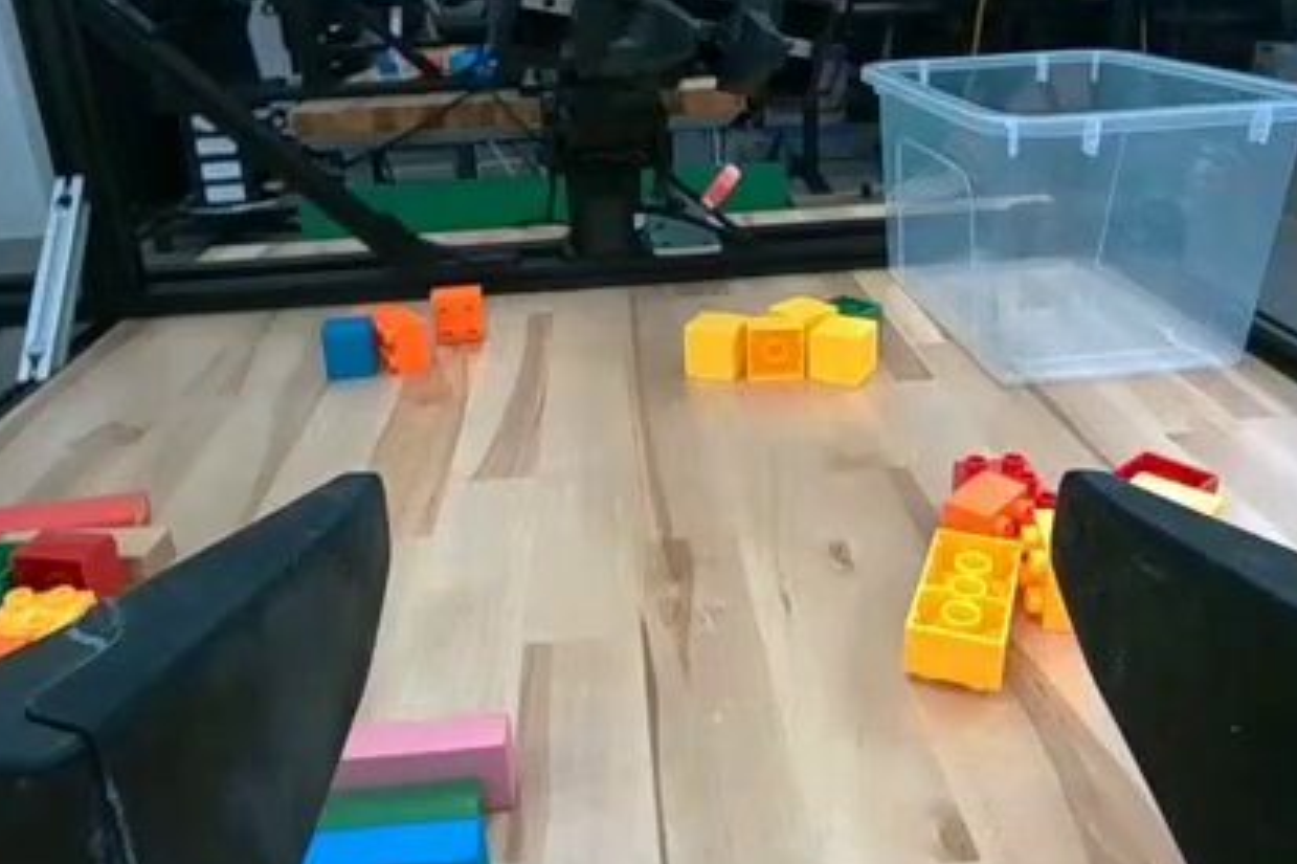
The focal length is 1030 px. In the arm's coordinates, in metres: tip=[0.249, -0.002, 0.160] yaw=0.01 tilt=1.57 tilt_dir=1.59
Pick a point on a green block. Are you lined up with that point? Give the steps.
Green block: pixel (447, 799)
Where the gripper would land if lowered straight down: below the picture
Error right in the picture ≈ -0.077 m
Error up in the picture ≈ 0.129 m
Picture right, in the arm's axes = (cos(yaw), sin(yaw)) = (cos(0.01), sin(0.01)) = (1.000, 0.010)
Picture up, in the arm's axes = (-sin(yaw), cos(yaw)) = (-0.010, 1.000)
Move = error right · picture right + error up · picture up = -0.077 · (1.000, 0.010) + 0.129 · (-0.010, 1.000) = (-0.078, 0.128) m
New position = tip + move = (0.249, -0.002) + (-0.078, 0.128) = (0.171, 0.126) m
Distance to move = √((-0.078)² + 0.128²) = 0.150 m
Lined up (within 0.02 m)? 0.150 ≥ 0.02, so no
